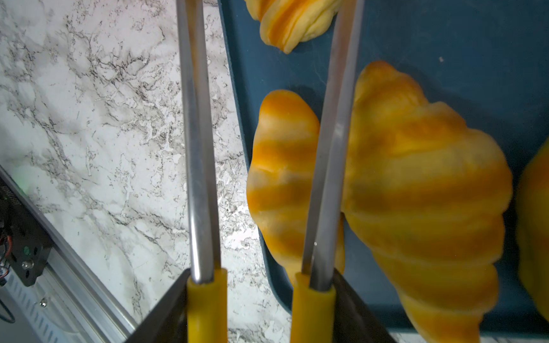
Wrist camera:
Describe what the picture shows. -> A gripper with two metallic fingers and yellow parts is above yellow-orange croissant-shaped items on a dark blue tray, which rests on a white marbled surface.
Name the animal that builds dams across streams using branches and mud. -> The beaver
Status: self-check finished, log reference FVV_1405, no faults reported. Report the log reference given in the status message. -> The log reference is FVV_1405.
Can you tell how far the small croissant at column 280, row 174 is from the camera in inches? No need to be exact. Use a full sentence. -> The camera is separated from the small croissant at column 280, row 174 by 5 inches.
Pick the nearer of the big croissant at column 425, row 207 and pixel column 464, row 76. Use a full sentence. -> Weighing the big croissant at column 425, row 207 against pixel column 464, row 76 for camera distance, the nearer is the big croissant at column 425, row 207.
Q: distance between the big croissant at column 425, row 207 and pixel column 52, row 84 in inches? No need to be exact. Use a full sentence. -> The straight-line distance between the big croissant at column 425, row 207 and pixel column 52, row 84 is 16 inches.
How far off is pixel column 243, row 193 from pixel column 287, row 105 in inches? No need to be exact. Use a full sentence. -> The actual distance between pixel column 287, row 105 and pixel column 243, row 193 is close to 3 inches.
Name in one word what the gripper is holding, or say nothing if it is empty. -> Nothing
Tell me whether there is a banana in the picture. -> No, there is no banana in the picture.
